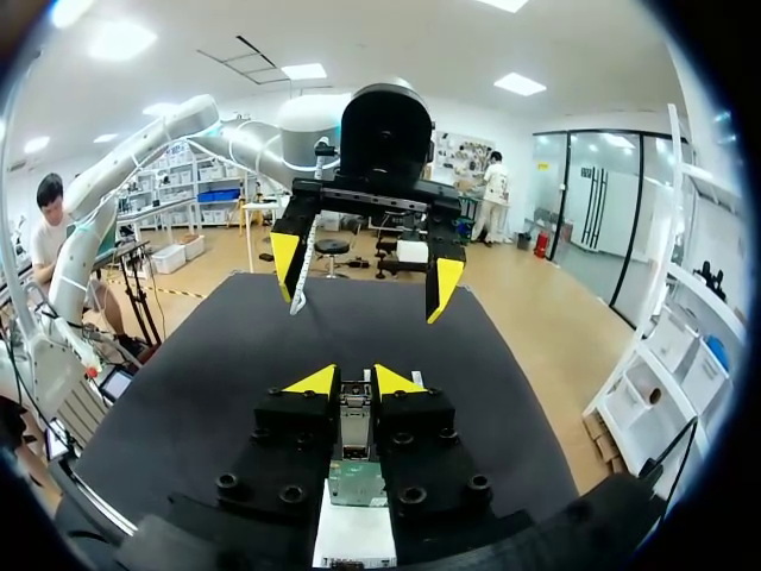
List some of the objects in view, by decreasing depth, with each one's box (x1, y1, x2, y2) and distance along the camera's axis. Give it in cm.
1. black trash can: [517, 232, 532, 251]; 379.4 cm
2. red fire extinguisher: [534, 232, 549, 258]; 350.4 cm
3. white plastic bin: [184, 236, 205, 261]; 257.1 cm
4. white plastic bin: [151, 245, 185, 274]; 216.1 cm
5. black round stool: [315, 239, 350, 278]; 189.8 cm

